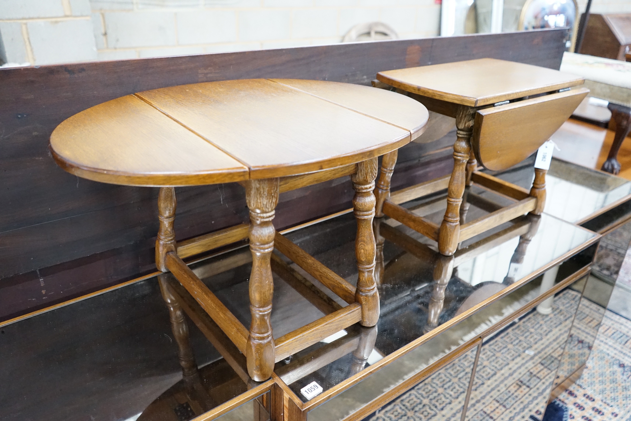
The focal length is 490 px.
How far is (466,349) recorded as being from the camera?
1206 mm

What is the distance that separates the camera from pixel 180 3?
238 centimetres

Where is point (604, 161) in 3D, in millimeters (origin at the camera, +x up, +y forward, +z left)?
(290, 2873, -1709)

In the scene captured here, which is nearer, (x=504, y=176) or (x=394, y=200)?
(x=394, y=200)

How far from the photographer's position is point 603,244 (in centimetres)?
188

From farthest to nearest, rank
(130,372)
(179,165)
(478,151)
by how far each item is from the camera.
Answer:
(478,151) → (130,372) → (179,165)

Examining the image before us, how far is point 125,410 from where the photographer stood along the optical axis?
0.93 metres

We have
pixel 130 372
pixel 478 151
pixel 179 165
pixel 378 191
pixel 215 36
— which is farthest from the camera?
pixel 215 36

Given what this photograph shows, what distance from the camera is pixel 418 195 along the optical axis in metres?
1.68

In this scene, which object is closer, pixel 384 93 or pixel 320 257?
pixel 384 93

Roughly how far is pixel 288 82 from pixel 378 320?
0.62 meters

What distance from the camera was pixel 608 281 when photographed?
1.90 m

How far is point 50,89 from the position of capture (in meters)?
1.01

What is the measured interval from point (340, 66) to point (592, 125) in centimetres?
305

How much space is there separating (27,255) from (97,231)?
0.52 ft

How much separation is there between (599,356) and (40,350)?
2001 mm

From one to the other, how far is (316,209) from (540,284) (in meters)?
0.71

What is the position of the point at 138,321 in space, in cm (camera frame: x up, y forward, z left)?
(-26, 114, 42)

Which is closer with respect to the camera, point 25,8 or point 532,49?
point 25,8

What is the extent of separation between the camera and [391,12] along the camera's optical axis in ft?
10.6

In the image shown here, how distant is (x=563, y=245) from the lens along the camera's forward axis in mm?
1526

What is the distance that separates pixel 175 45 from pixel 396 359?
6.55 feet

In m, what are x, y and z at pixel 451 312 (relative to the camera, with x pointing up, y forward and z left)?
(-0.26, 1.22, -0.34)
